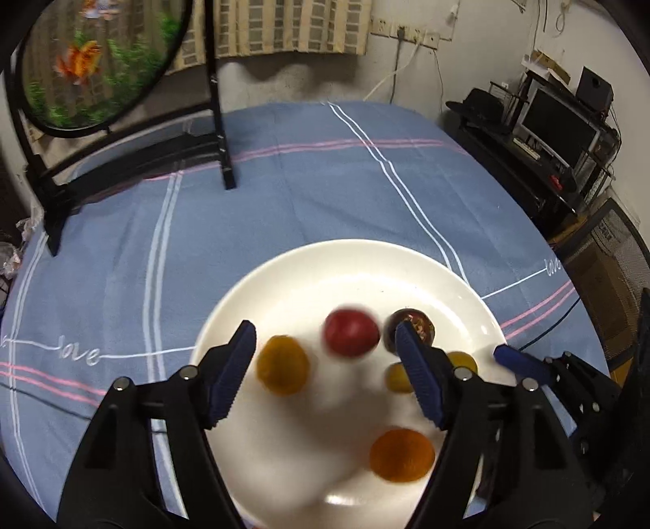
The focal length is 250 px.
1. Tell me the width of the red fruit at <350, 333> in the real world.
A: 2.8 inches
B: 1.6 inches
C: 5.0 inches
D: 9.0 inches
B
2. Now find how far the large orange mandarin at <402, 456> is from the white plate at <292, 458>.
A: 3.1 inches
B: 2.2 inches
A
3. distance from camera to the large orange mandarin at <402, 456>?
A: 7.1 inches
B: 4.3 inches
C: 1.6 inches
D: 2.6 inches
B
